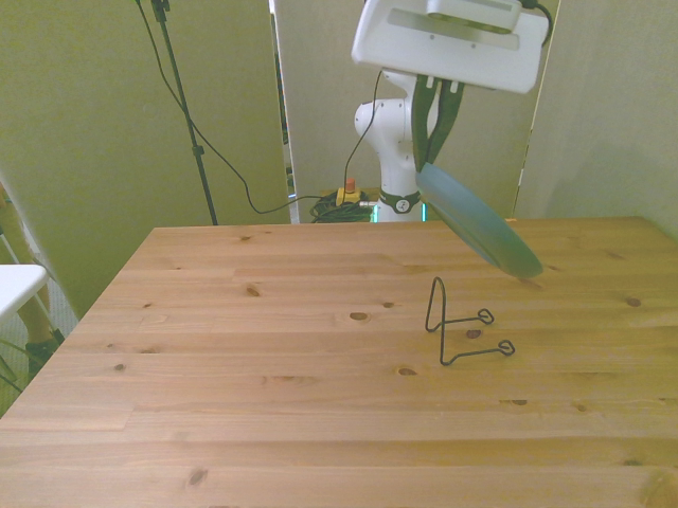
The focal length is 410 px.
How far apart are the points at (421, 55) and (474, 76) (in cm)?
6.0
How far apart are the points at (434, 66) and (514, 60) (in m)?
0.083
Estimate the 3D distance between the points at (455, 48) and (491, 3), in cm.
5.3
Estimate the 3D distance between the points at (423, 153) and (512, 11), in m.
0.161
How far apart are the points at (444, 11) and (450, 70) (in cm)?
5.5
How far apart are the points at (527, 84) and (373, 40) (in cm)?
16.8
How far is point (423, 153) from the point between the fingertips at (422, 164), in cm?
1.6
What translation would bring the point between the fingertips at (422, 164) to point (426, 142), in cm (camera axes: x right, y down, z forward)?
0.1, -2.0, -1.7
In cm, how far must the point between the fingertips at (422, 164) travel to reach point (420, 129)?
4.0
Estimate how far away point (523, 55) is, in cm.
42.6
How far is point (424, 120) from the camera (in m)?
0.444
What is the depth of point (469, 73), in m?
0.428
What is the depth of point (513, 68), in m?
0.428
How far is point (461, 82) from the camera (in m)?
0.435
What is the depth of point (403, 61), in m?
0.421
